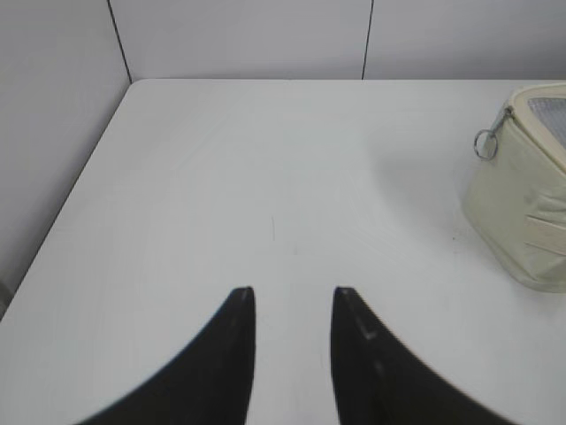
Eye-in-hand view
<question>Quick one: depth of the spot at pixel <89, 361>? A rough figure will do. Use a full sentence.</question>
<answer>The distance from the camera to the spot at pixel <89, 361> is 15 inches.</answer>
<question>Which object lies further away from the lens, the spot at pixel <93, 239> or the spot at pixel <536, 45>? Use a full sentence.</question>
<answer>Given the spot at pixel <93, 239> and the spot at pixel <536, 45>, the farther one from the lens is the spot at pixel <536, 45>.</answer>
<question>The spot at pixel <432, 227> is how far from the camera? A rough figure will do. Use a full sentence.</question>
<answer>From the viewpoint of this photo, the spot at pixel <432, 227> is 19 inches away.</answer>
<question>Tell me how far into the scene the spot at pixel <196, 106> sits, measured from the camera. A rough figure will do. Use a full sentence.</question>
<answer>The spot at pixel <196, 106> is at a depth of 26 inches.</answer>
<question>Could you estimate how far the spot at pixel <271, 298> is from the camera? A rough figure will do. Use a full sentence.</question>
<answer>From the lens, the spot at pixel <271, 298> is about 16 inches away.</answer>
